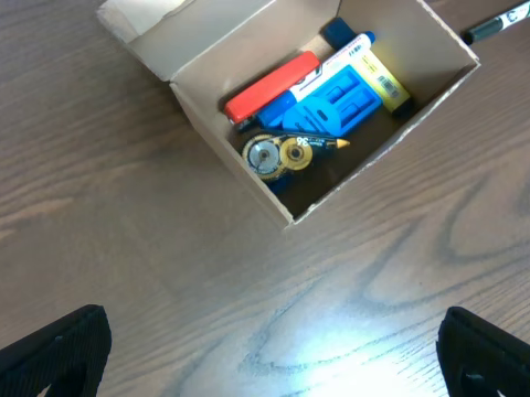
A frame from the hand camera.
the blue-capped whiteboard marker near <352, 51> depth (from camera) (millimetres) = 342
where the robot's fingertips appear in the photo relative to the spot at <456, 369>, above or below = above
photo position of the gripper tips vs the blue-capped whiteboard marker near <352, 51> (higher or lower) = lower
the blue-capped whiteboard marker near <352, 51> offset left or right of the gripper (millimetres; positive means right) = 78
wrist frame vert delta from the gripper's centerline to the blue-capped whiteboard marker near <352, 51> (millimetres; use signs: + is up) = 49
